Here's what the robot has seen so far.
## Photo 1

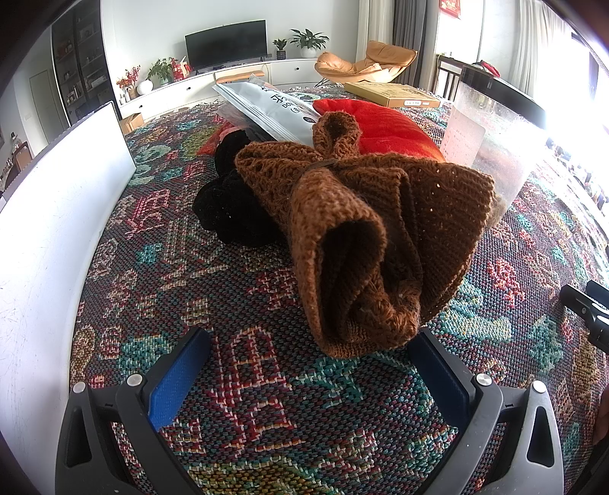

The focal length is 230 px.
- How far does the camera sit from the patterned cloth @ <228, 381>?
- 0.10 m
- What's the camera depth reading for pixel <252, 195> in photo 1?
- 0.12 m
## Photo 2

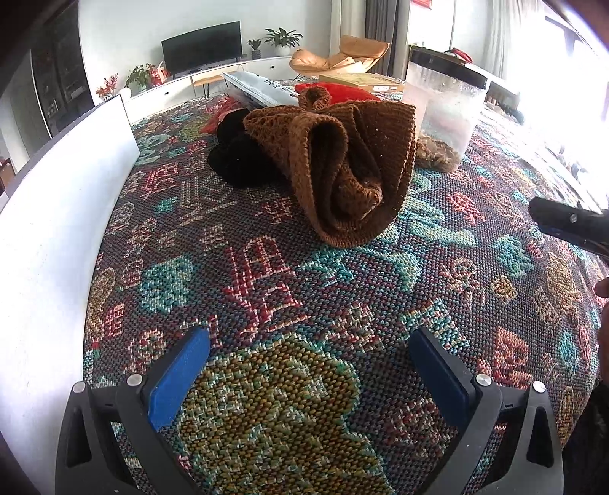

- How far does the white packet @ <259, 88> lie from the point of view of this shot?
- 0.15 m
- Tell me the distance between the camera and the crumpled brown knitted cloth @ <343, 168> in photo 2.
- 0.11 m
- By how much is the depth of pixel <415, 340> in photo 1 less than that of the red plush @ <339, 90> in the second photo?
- 0.08 m
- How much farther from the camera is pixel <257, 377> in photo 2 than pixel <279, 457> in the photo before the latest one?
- 0.02 m
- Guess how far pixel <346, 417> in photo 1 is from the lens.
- 0.09 m
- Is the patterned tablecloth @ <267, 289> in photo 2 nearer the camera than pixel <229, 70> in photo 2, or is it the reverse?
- the patterned tablecloth @ <267, 289> in photo 2
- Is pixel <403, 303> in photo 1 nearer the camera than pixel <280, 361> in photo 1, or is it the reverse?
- pixel <403, 303> in photo 1
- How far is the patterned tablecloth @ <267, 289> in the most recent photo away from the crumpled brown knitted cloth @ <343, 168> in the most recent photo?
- 0.08 m
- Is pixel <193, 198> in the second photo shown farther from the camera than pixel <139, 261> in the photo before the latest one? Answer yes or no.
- yes
